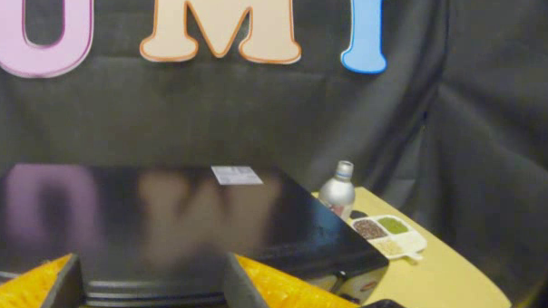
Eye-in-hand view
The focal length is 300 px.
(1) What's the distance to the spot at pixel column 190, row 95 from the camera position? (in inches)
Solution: 23.0
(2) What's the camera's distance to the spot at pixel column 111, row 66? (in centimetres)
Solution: 49.8
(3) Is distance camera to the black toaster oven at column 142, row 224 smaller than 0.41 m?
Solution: Yes
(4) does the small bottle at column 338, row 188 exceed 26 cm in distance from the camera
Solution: Yes
